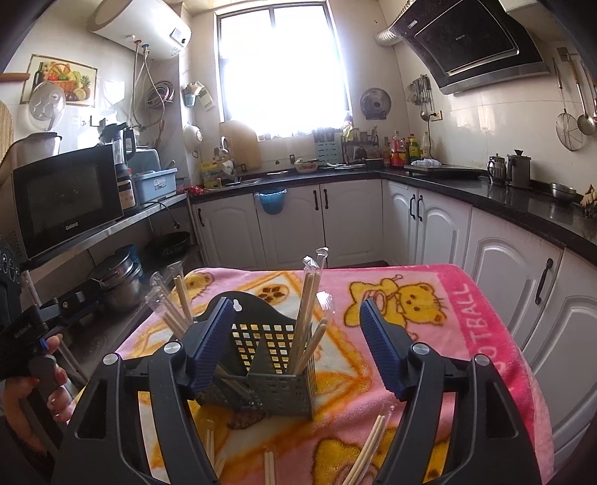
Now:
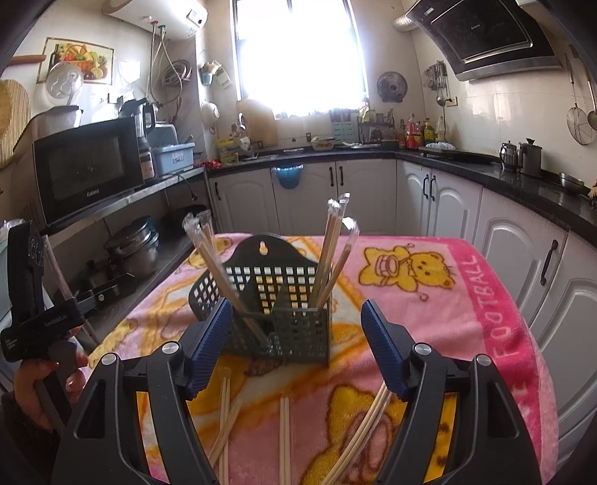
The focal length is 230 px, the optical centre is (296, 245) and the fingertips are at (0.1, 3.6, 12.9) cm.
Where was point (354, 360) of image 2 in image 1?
[339, 413]
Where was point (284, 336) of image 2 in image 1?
[264, 395]
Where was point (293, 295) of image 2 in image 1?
[272, 350]
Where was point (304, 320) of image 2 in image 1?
[283, 383]
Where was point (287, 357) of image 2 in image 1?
[270, 411]
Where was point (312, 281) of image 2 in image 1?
[291, 337]
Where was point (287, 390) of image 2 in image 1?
[270, 445]
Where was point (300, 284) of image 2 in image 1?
[279, 340]
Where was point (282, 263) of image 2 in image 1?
[258, 321]
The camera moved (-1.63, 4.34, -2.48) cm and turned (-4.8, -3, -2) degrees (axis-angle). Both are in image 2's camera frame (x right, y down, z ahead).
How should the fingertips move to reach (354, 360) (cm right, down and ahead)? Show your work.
Same point in image 1: (339, 413)
Lens distortion: too large to triangulate
Estimated depth ≈ 26.7 cm
Right of the camera ≈ 7.6 cm
Down from the camera ≈ 15.2 cm
Offset = (right, down, depth) - fingertips = (7.6, 15.2, 26.7) - (0.1, 3.6, 12.9) = (7.5, 11.6, 13.8) cm
Between the fingers? no
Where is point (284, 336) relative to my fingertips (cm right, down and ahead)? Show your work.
Same point in image 1: (264, 395)
Lens distortion: too large to triangulate
Estimated depth ≈ 26.1 cm
Right of the camera ≈ -1.4 cm
Down from the camera ≈ 11.0 cm
Offset = (right, down, depth) - fingertips = (-1.4, 11.0, 26.1) - (0.1, 3.6, 12.9) = (-1.5, 7.4, 13.2) cm
Between the fingers? no
